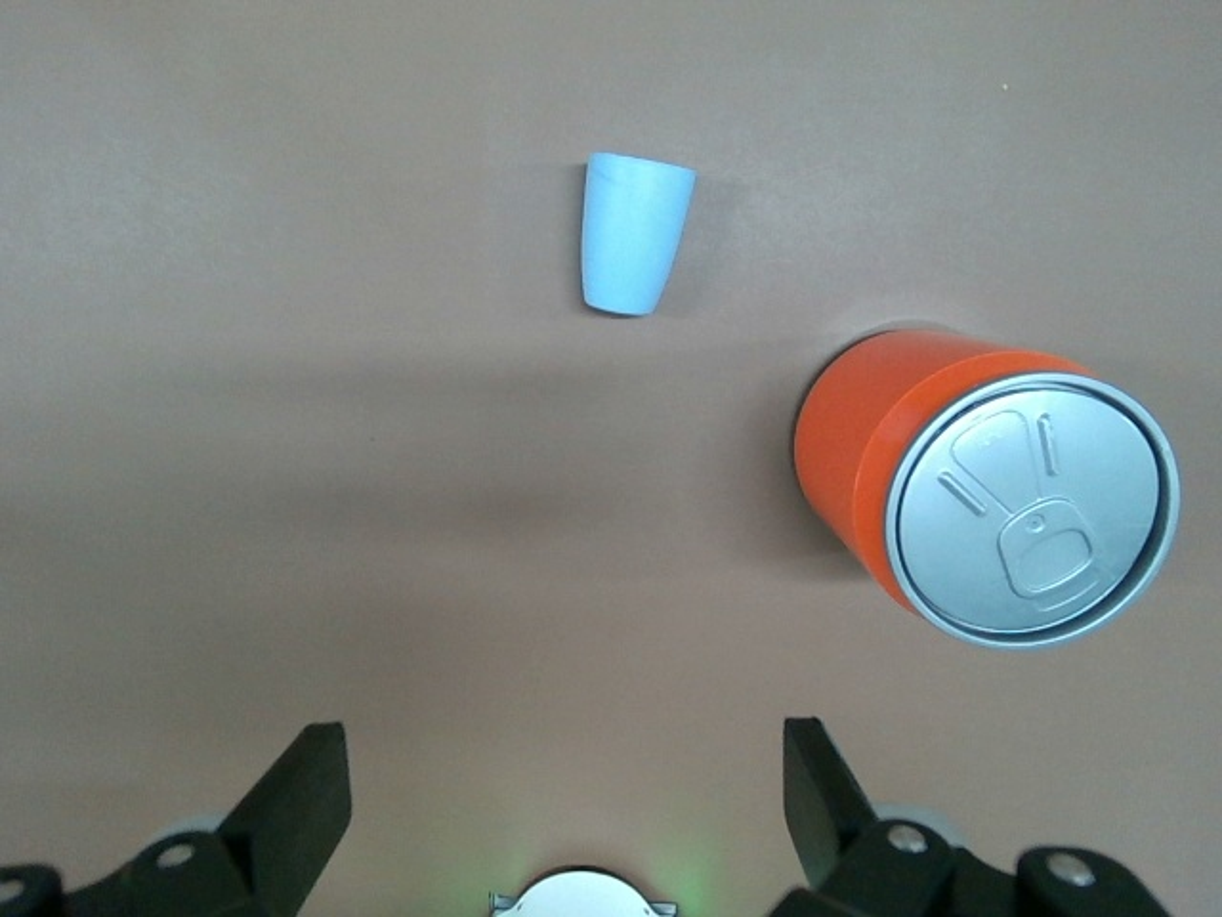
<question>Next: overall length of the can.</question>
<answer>approximately 25.2 cm</answer>
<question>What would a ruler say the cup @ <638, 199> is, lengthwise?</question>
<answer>approximately 10.8 cm</answer>
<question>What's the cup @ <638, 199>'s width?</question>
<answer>approximately 6.9 cm</answer>
